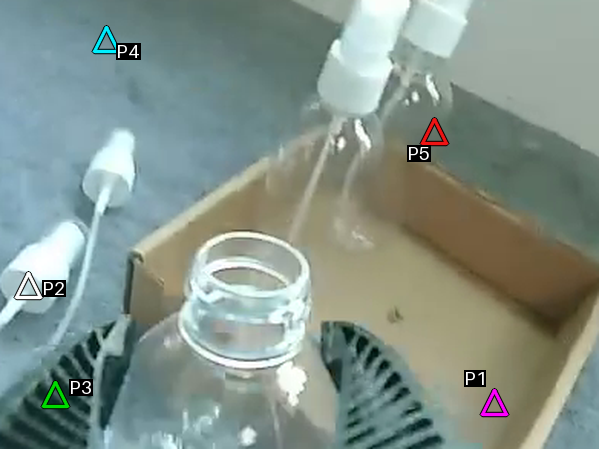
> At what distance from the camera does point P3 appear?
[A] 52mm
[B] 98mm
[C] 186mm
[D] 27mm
B
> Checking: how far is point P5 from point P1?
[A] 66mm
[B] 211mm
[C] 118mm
C
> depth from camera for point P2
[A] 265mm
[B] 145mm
A
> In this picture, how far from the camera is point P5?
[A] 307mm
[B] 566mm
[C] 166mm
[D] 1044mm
A
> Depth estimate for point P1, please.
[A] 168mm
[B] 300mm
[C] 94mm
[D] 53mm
B
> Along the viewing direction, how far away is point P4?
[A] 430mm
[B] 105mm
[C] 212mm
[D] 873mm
A
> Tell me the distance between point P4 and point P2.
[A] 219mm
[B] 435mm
A
